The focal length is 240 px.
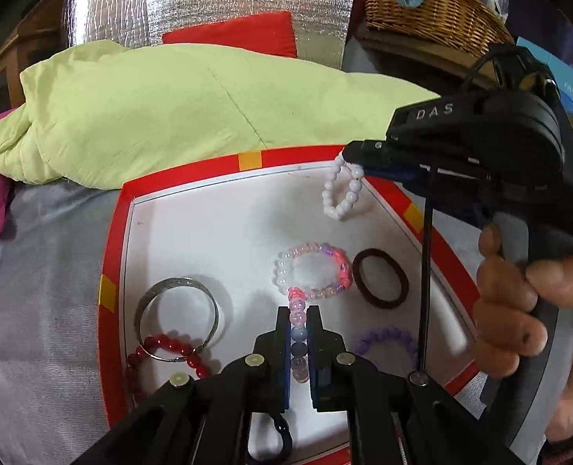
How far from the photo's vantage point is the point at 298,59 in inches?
11.30

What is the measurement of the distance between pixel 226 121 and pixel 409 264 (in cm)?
24.1

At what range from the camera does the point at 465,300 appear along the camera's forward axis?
152mm

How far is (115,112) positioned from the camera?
0.624 ft

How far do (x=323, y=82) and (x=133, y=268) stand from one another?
305mm

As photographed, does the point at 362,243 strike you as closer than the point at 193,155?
Yes

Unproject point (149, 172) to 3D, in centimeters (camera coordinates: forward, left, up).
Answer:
(24.9, 16.5, 7.5)

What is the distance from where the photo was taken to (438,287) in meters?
0.173

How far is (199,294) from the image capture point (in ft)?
0.533

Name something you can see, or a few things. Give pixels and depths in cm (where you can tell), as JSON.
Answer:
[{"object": "red cushion", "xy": [232, 30]}, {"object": "purple scrunchie", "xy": [388, 344], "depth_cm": 13.9}, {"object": "dark red band", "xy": [380, 278]}, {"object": "silver bangle", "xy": [177, 319]}, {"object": "wicker basket", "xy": [431, 18]}, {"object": "red bead bracelet", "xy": [169, 354]}]

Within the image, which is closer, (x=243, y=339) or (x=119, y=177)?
(x=243, y=339)

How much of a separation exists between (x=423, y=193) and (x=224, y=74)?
24.0cm

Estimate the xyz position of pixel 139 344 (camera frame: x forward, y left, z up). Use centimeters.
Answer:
(12.9, 10.2, -7.4)

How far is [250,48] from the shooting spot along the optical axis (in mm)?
565

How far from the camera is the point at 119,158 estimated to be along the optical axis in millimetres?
223

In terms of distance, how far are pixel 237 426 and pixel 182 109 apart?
0.906ft

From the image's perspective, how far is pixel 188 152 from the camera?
0.831ft

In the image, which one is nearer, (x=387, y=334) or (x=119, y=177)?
(x=387, y=334)
